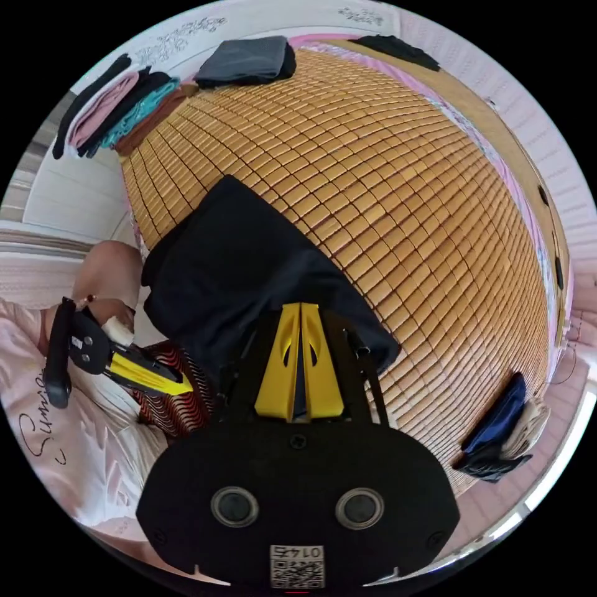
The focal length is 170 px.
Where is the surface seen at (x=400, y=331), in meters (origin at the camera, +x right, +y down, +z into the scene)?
(0.166, 0.044, 0.257)

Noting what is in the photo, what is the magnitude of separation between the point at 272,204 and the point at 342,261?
14.7 centimetres

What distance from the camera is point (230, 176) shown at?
0.24m

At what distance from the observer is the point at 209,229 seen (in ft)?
0.78

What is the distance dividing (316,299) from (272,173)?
0.23 meters

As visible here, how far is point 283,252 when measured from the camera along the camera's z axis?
230 millimetres

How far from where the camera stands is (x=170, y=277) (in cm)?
23.7

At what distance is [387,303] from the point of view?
25.8 cm

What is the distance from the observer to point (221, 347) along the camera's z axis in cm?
23.9

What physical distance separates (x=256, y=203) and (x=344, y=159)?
0.19 meters

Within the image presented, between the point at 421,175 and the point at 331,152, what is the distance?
0.19 meters

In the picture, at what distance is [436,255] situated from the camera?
24.9 cm

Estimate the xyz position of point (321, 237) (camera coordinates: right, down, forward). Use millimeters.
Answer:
(34, -105, 258)

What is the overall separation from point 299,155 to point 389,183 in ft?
0.57

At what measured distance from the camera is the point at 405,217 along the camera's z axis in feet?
0.82

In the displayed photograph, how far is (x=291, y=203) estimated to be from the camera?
256 millimetres

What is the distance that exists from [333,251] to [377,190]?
14.6 centimetres

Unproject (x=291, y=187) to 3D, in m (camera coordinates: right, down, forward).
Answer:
(-0.013, -0.196, 0.255)
